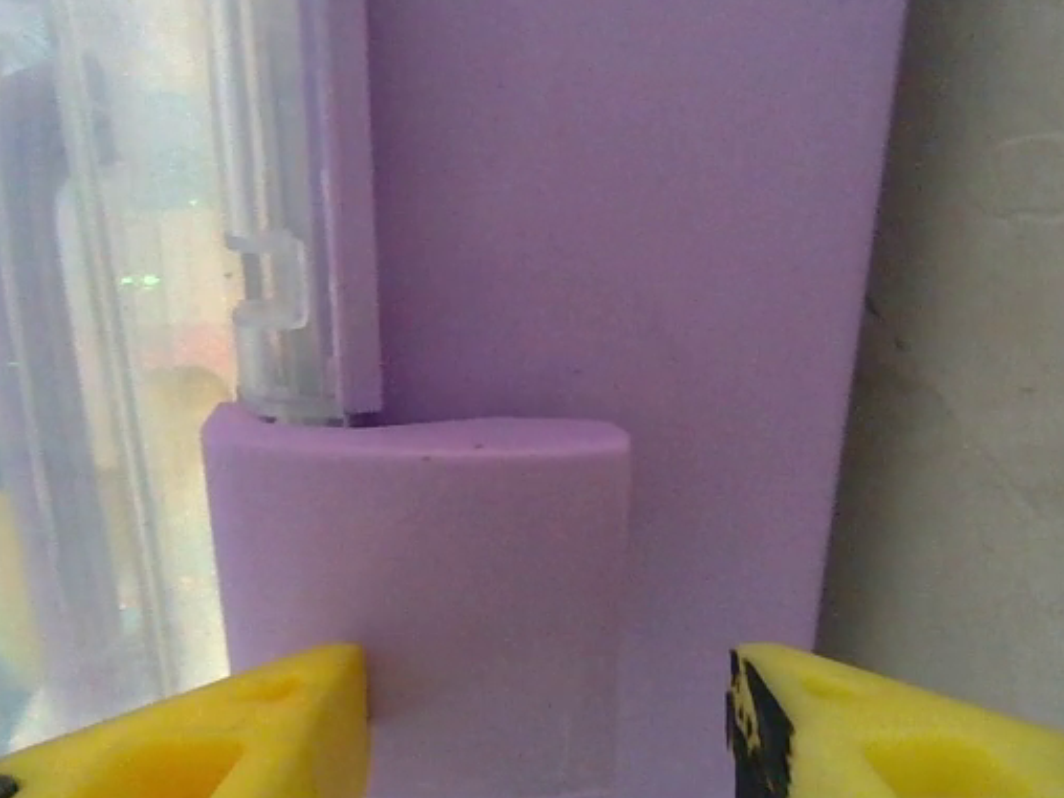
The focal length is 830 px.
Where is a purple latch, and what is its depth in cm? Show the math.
Location: (422, 583)
Endpoints: (224, 600), (619, 617)
Size in the image = √((619 − 224)² + (617 − 600)²) = 395 px
Physical size ≈ 4.4 cm
Distance from the camera = focal length × physical size / size in the image = 830 × 4.4 / 395 = 9.2 cm
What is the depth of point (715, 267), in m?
0.101
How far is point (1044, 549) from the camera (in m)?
0.105
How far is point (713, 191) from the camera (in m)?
0.098
